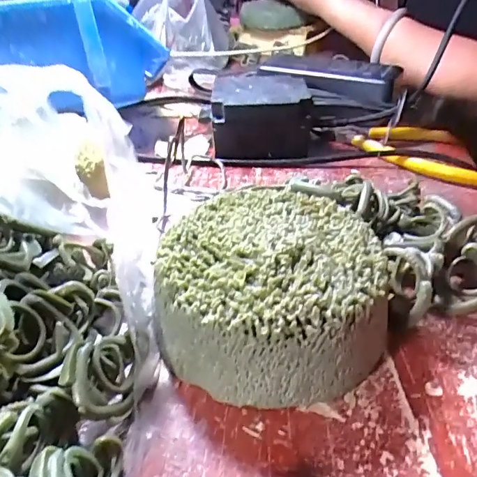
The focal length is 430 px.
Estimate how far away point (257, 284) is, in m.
0.177
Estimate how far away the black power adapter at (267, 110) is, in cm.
36.6
